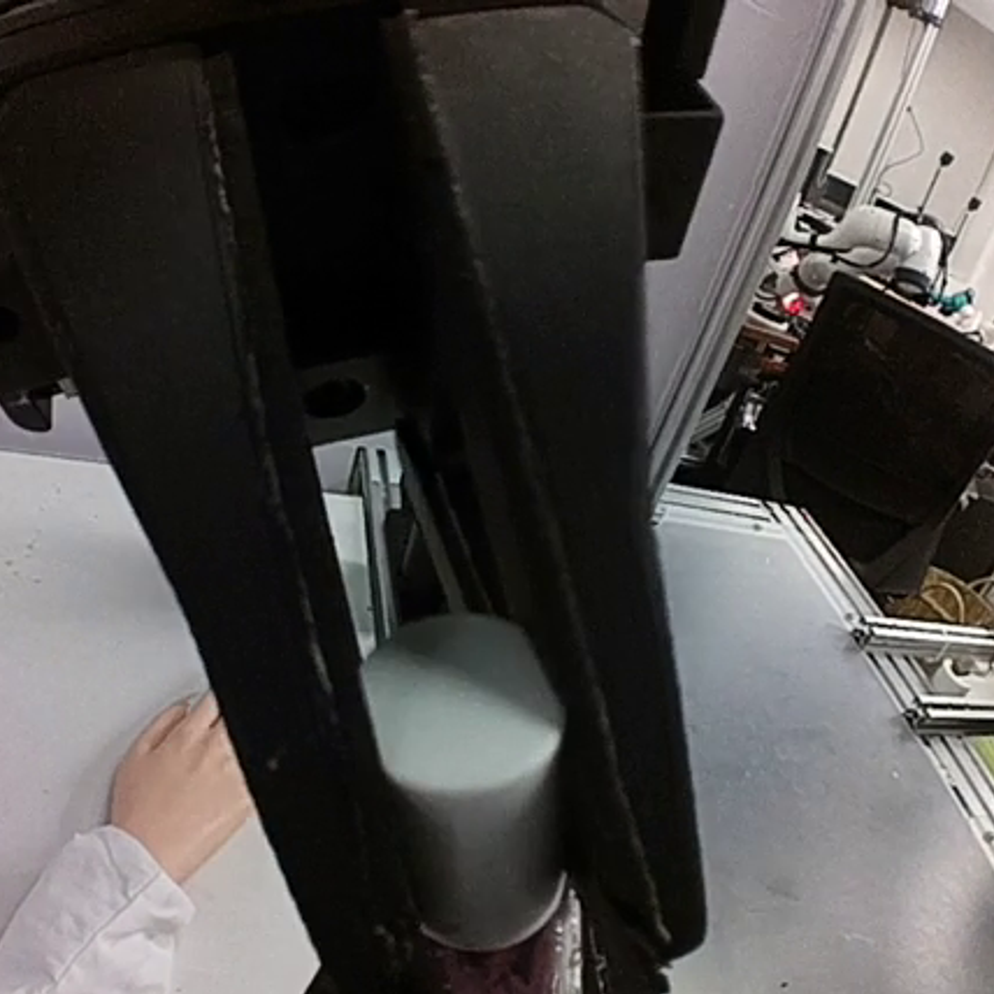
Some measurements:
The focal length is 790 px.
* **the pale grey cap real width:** 12 mm
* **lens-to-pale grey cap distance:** 56 mm
